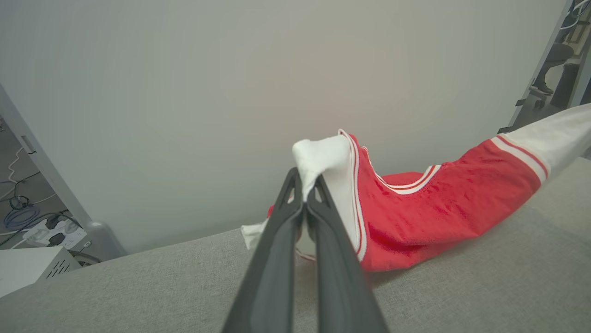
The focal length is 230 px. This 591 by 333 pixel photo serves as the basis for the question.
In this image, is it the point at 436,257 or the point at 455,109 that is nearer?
the point at 436,257

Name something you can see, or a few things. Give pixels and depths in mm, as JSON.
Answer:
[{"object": "pale wall", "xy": [208, 92], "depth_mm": 401}, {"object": "red jersey", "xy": [438, 208], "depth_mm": 252}]

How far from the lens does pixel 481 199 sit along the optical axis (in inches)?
9.56

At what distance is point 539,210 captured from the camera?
320 mm

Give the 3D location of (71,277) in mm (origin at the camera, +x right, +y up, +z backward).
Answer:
(-277, -148, -264)

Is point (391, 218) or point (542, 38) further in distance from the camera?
point (542, 38)

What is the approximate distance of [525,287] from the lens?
0.219 meters

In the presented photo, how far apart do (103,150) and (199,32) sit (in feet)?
0.910

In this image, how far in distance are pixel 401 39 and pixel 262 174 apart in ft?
1.341

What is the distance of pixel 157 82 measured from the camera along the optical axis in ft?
1.215

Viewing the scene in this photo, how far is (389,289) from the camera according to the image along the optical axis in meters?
0.225

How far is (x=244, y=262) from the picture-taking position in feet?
0.866

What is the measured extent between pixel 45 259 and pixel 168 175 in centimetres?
36.9

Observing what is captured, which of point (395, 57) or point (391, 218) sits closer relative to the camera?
point (391, 218)

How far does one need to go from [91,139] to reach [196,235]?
1.028ft

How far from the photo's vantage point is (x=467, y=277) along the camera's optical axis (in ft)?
0.761

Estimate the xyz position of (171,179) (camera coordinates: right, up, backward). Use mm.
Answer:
(-261, -44, -473)

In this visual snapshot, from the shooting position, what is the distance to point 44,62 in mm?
314
